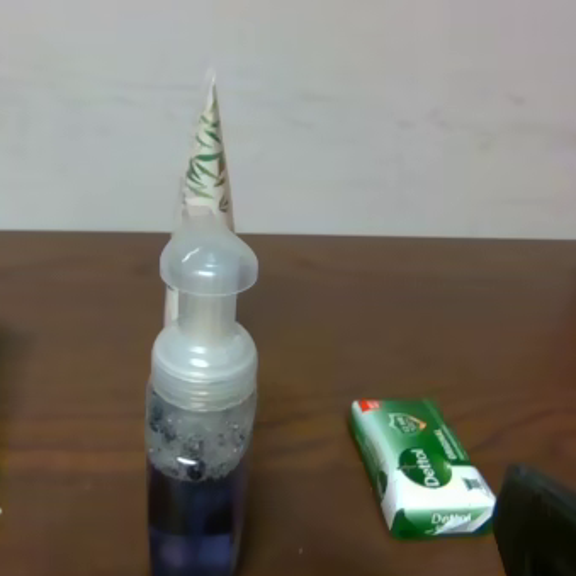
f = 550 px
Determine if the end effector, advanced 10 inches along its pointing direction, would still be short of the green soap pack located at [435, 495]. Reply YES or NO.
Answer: NO.
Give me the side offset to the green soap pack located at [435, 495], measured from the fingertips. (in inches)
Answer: right 4
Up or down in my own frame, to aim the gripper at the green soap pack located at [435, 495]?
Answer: down
